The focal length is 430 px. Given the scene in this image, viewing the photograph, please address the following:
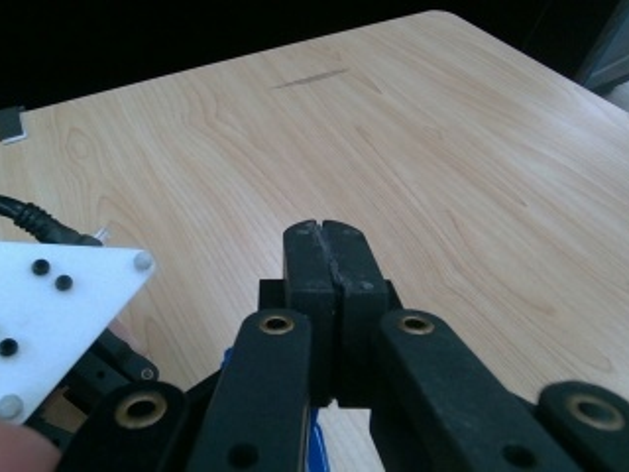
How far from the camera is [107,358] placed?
16.6 cm

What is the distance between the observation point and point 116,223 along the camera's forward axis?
29.9cm

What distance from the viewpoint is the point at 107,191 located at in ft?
1.044

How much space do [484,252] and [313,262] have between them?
0.813 ft

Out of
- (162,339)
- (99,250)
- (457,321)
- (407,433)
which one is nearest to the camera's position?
(407,433)

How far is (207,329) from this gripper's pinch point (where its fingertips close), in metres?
0.162

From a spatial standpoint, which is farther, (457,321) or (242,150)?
(242,150)

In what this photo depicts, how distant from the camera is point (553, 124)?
0.408 metres

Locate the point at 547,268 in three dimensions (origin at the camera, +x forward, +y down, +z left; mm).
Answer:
(299, 22, -157)

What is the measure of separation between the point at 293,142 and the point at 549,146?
22.4 centimetres

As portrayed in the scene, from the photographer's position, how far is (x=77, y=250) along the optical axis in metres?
0.120

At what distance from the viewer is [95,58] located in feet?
2.892

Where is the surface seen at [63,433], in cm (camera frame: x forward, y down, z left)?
(14.5, 7.0, 8.9)

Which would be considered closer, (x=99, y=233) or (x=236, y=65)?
(x=99, y=233)

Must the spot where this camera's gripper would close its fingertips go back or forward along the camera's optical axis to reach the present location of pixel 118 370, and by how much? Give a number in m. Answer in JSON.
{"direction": "forward", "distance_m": 0.055}

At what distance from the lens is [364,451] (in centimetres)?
21.7

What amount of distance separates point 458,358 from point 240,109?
1.215ft

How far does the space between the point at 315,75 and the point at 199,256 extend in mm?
249

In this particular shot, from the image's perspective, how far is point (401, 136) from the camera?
38.3 centimetres

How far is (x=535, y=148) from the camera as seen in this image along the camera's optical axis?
384mm

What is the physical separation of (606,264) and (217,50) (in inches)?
35.18

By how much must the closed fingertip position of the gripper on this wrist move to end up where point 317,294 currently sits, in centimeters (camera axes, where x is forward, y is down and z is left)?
(-3.5, 0.4, 0.1)

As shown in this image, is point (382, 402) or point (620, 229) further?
point (620, 229)

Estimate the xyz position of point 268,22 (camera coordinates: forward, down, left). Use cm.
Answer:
(95.6, -48.2, 10.5)

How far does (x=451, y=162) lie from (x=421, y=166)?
1.05 inches

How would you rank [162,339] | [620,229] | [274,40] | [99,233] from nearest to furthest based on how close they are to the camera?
[162,339], [99,233], [620,229], [274,40]

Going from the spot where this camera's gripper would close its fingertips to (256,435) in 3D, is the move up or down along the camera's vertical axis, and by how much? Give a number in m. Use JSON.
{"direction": "down", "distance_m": 0.017}
